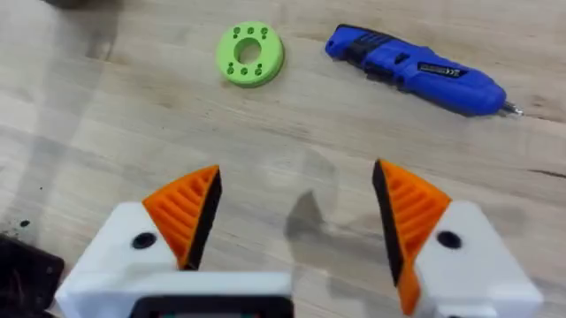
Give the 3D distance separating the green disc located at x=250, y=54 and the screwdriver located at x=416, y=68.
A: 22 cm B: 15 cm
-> A
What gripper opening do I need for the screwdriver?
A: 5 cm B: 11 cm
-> A
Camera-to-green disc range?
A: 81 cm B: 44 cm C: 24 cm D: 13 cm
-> B
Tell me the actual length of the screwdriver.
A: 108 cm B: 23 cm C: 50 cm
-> B
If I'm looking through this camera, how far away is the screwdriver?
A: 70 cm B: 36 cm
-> B
